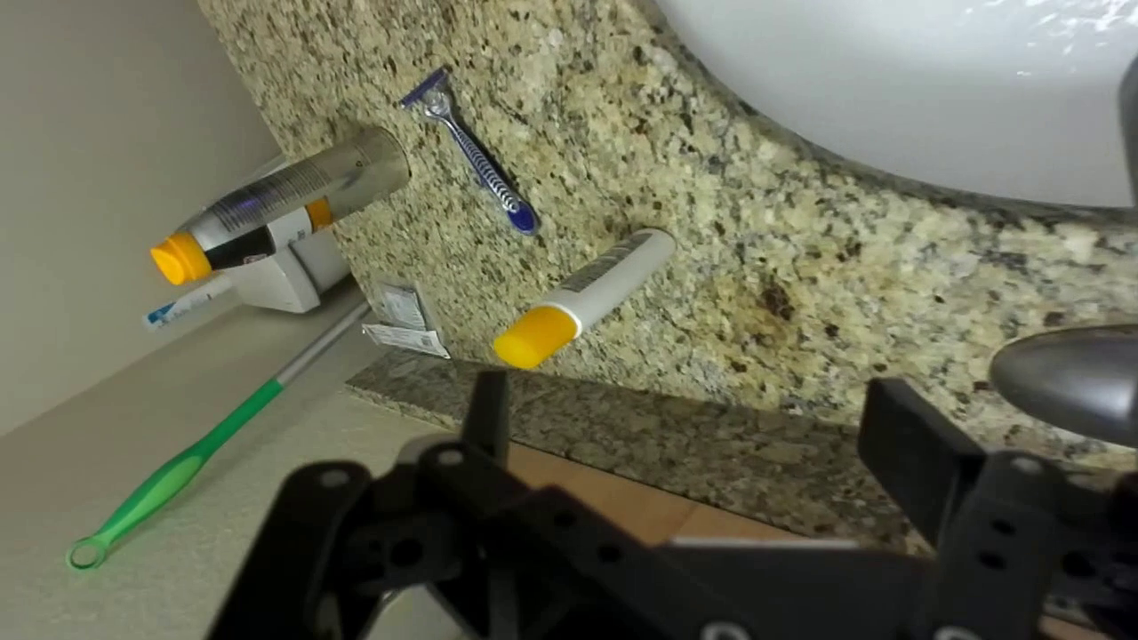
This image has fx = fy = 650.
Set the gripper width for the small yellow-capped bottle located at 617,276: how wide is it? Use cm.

Somewhere near 3.0 centimetres.

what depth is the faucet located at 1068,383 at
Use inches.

That's 9.6 inches.

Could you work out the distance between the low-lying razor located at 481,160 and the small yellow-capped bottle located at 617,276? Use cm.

It's about 16.1 centimetres.

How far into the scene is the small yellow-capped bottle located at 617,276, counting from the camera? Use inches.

13.3 inches or so.

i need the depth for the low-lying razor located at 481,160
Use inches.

Close to 17.4 inches.

